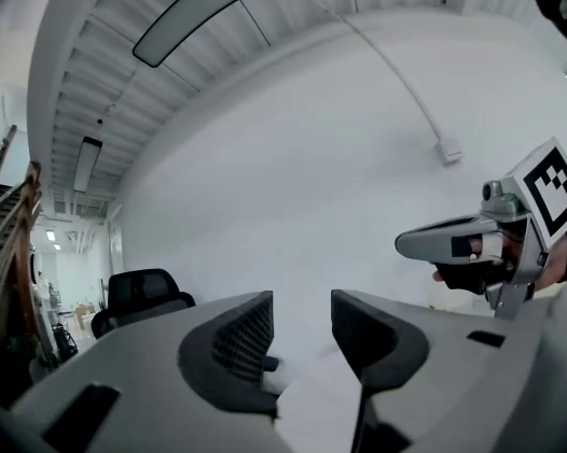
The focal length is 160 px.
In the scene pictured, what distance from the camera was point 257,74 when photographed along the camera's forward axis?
2.646ft

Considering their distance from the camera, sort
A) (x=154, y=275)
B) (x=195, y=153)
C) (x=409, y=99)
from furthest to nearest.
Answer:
(x=195, y=153), (x=154, y=275), (x=409, y=99)

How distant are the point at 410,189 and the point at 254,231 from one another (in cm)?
66.3

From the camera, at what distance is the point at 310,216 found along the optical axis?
635 mm

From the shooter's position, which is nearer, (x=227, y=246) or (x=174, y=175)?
(x=227, y=246)

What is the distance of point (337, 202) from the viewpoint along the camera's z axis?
0.589 m

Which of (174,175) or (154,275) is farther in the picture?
(174,175)

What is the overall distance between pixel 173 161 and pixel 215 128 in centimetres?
50.0

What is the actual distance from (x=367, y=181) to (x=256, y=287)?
26.05 inches

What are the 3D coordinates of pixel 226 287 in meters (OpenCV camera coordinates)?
(-0.297, 0.322, 0.820)

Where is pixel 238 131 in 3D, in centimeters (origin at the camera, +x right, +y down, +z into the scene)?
(-26.4, -53.3, 82.8)

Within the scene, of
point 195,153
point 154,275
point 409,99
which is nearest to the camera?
point 409,99

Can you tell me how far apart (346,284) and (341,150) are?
0.530 meters

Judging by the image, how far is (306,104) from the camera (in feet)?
2.139

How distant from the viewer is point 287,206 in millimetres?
680

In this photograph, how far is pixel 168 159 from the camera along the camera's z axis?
1172mm

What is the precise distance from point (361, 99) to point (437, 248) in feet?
2.432

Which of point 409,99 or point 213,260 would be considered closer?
point 409,99

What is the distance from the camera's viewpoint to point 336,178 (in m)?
0.591

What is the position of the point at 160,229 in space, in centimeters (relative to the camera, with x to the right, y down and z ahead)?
(-99.0, 4.0, 116.2)

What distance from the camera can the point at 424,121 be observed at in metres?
0.427

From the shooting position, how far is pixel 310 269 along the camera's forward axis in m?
0.630

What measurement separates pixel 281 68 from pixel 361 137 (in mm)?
708
